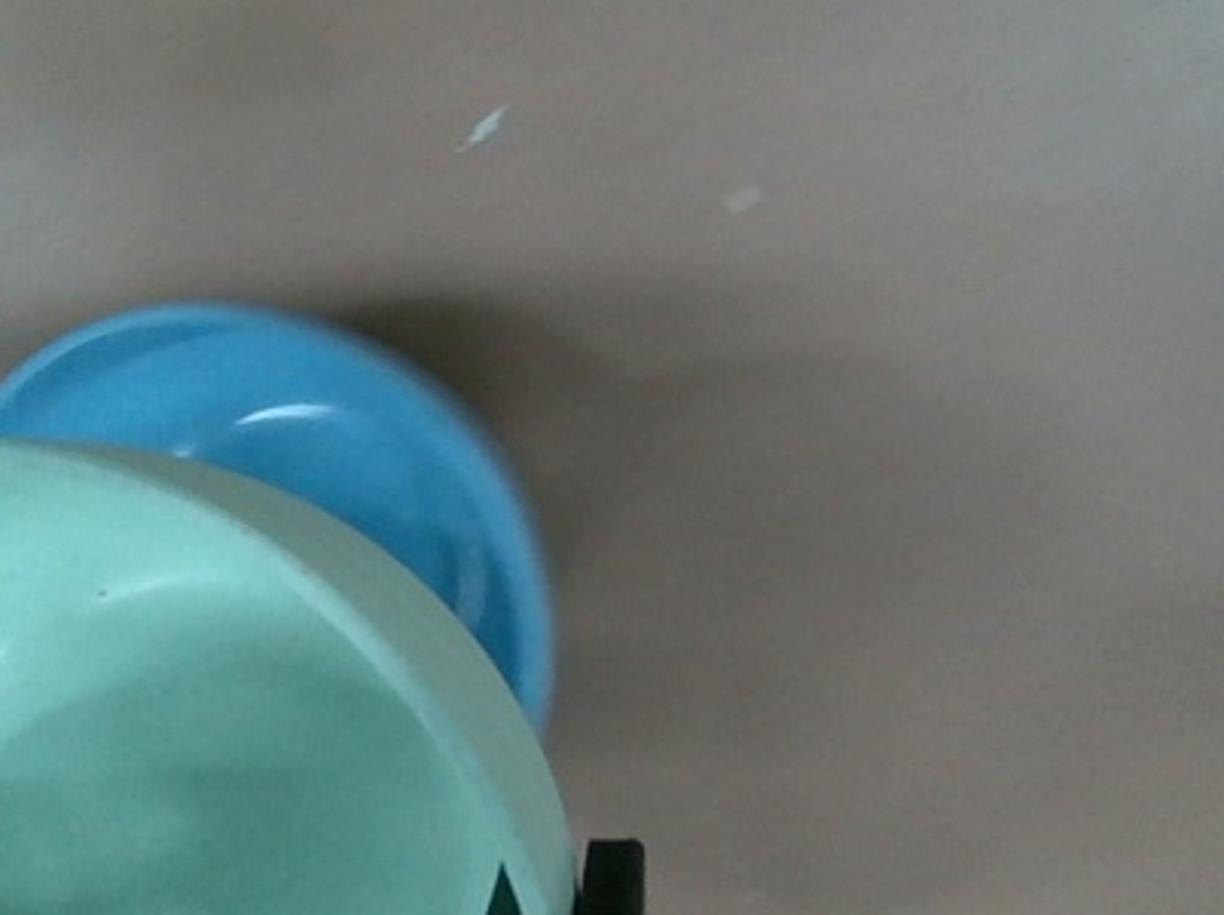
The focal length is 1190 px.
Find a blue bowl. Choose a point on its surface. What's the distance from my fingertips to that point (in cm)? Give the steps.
Where the fingertips would meet: pixel (574, 904), depth ≈ 16.4 cm
Blue bowl: pixel (325, 437), depth ≈ 26.5 cm
Forward = object depth − fingertip depth = 26.5 − 16.4 = 10.1 cm
Right of the fingertips ≈ -6.3 cm
Down from the fingertips ≈ -6.8 cm
Straight-line distance = √(forward² + right² + down²) = √(10.1² + (-6.3)² + (-6.8)²) = 13.7 cm
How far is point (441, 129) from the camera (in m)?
0.26
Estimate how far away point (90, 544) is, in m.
0.17
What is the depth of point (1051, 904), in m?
0.28
